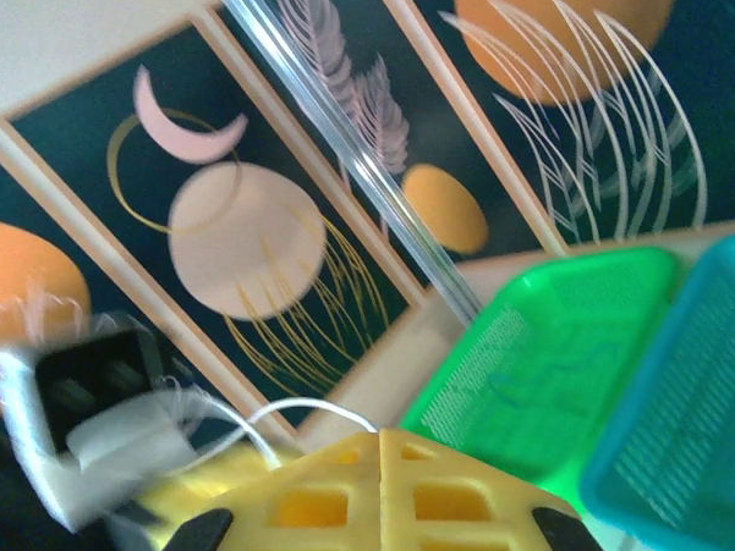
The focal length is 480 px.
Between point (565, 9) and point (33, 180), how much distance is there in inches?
26.93

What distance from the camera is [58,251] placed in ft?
2.142

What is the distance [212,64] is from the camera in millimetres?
774

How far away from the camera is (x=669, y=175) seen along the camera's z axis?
1.745 ft

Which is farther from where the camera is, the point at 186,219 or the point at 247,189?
the point at 247,189

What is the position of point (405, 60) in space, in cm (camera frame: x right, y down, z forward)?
(5.3, -30.0, 67.4)

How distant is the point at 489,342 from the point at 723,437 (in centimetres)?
31.7

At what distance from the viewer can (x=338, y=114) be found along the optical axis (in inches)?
33.18

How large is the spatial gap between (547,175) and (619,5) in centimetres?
22.5

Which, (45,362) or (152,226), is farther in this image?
(152,226)

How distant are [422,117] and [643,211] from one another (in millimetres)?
332

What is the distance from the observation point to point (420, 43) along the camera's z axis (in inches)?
25.10

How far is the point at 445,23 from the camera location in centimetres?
59.3

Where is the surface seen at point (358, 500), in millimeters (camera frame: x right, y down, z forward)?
(-1, 31, 66)

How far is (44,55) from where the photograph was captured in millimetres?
661

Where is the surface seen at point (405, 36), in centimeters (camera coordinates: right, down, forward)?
(5.1, -32.1, 64.7)

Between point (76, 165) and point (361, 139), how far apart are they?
1.462 ft

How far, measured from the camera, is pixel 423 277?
93.7 cm

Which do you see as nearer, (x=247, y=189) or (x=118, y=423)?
(x=118, y=423)

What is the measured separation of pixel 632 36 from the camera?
1.524 ft

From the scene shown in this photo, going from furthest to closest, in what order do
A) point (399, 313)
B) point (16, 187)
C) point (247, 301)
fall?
point (399, 313)
point (247, 301)
point (16, 187)

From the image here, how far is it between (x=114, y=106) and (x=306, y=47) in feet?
1.022

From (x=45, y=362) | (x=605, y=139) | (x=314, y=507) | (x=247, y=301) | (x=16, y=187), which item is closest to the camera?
(x=314, y=507)
